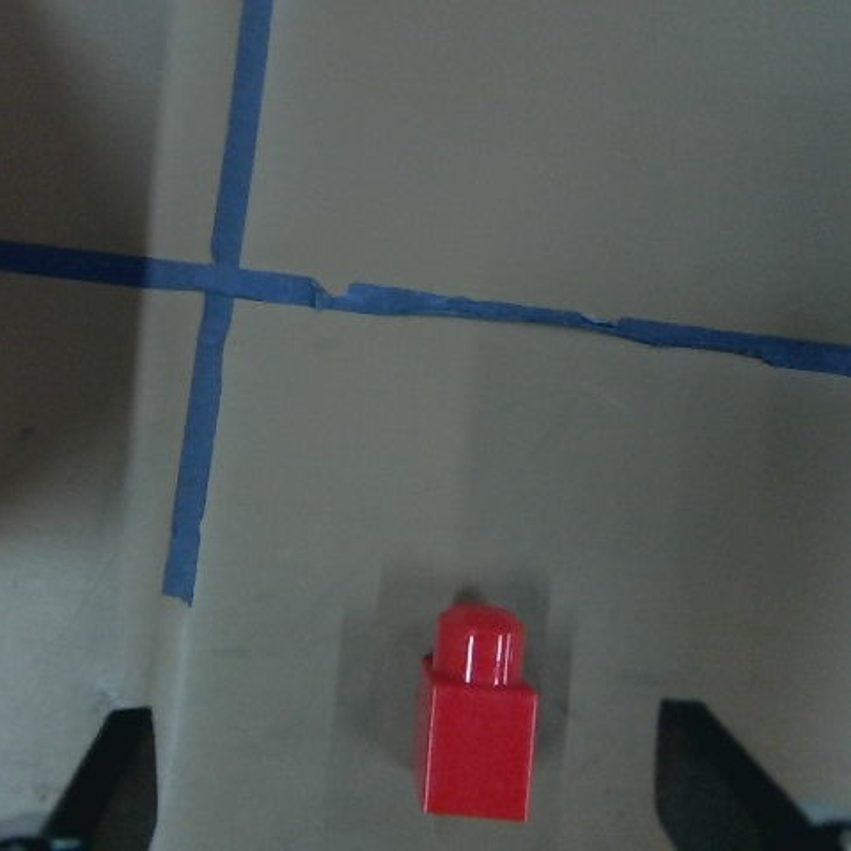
the red block sideways correction (cm; count right as positive) = +2.7
the red block forward distance from tips along the gripper's pointing direction (cm) = 7.4
